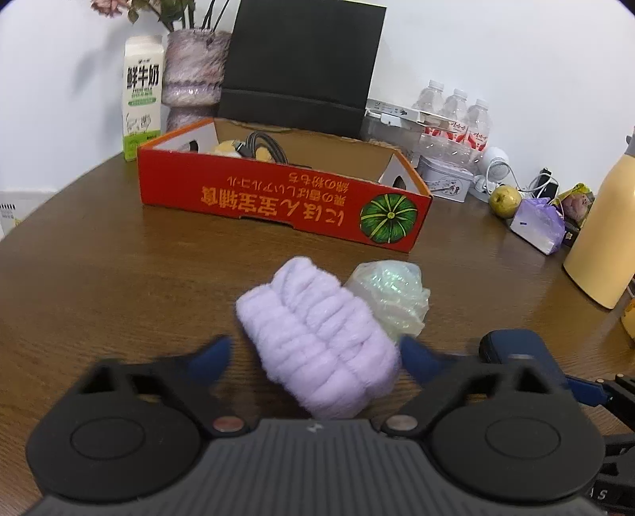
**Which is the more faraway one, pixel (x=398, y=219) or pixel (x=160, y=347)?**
Pixel (x=398, y=219)

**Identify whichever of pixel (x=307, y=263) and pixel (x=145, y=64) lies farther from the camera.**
Pixel (x=145, y=64)

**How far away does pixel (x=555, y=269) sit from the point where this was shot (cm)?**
38.5 cm

